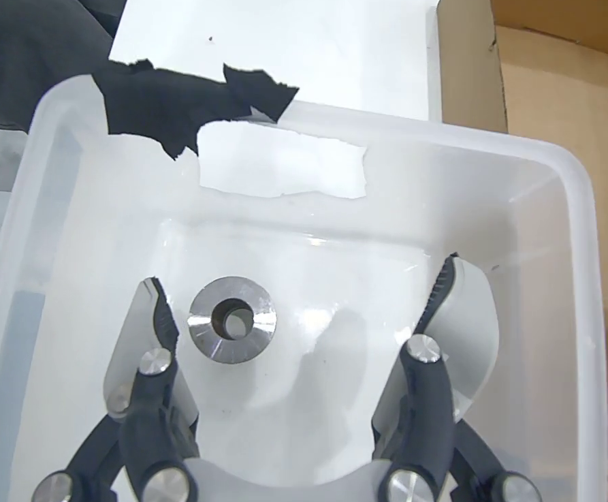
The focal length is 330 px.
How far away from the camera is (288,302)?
0.639 feet

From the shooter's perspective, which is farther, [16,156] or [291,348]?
[16,156]

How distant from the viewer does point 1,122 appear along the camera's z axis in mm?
345

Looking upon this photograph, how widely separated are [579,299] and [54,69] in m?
0.455

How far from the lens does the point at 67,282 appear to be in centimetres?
12.1

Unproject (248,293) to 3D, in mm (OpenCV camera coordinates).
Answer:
(-25, 19, 143)

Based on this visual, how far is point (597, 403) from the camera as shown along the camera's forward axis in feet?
0.323

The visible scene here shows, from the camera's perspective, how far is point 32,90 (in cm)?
32.6

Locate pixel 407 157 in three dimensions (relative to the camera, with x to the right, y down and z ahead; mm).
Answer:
(40, -37, 129)

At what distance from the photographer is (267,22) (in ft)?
0.822

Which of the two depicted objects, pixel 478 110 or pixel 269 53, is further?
pixel 269 53

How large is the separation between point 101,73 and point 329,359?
16.8cm

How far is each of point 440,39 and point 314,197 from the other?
0.197 metres

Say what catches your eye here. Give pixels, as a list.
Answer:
- shiny metal ring (232, 321)

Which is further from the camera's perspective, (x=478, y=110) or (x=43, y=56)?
(x=43, y=56)

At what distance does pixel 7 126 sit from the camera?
35.4cm

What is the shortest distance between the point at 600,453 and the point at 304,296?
0.481 ft

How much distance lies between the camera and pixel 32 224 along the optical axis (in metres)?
0.098
